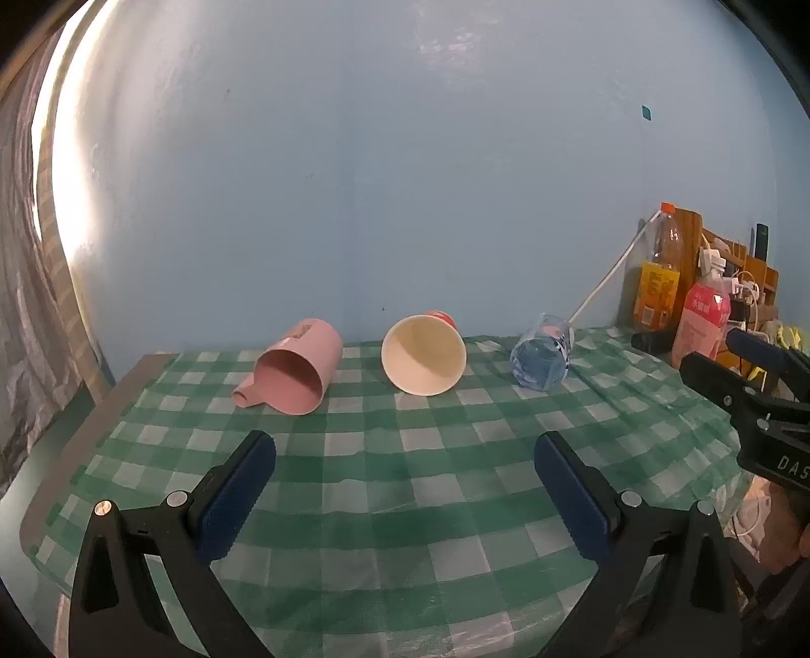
Operator: Exchanging the pink cup @ (291, 378) with the orange paper cup @ (423, 348), does the pink cup @ (291, 378) travel toward the image's right or left side? Answer in JSON.
Robot: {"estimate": "right"}
Operator: To pan the camera from the pink cup @ (291, 378) toward the orange paper cup @ (423, 348), which way should it turn, right or left? Answer in JSON.
Robot: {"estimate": "right"}
